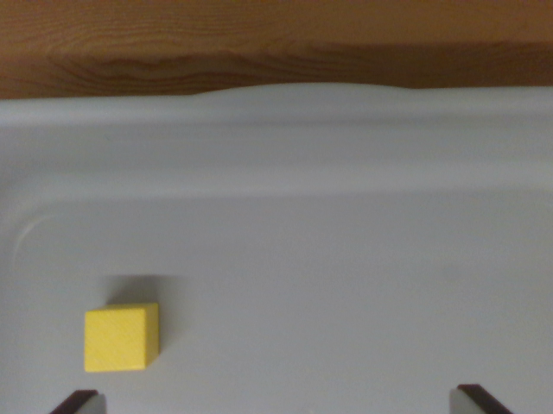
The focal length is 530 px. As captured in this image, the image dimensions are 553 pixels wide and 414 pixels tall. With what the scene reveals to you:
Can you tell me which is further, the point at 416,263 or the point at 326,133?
the point at 416,263

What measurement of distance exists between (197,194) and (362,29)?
19.9 centimetres

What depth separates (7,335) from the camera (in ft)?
1.406

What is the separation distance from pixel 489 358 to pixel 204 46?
35.1 cm

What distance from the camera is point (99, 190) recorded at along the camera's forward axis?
1.434 feet

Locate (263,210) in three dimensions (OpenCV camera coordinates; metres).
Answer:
(-0.014, -0.002, 0.437)

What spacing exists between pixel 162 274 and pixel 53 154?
125 millimetres

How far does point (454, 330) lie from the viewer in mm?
432

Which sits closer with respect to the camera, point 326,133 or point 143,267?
point 326,133

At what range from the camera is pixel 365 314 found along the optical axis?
432mm

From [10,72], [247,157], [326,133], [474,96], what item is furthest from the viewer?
[10,72]

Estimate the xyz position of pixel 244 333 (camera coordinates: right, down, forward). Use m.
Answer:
(-0.029, 0.098, 0.430)

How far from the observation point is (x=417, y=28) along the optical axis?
455 mm

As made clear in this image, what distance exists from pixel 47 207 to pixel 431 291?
12.69 inches

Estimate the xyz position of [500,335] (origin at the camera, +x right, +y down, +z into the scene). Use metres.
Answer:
(0.179, 0.099, 0.432)

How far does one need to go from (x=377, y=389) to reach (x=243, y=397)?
0.354ft

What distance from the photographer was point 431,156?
0.421 meters

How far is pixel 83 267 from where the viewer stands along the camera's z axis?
433mm

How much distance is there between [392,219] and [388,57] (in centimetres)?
14.0

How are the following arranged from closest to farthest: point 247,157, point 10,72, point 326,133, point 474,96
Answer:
point 474,96 < point 326,133 < point 247,157 < point 10,72

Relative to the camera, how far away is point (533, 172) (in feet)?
1.433

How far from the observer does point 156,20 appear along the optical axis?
0.453 metres

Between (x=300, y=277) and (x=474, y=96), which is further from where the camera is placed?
(x=300, y=277)
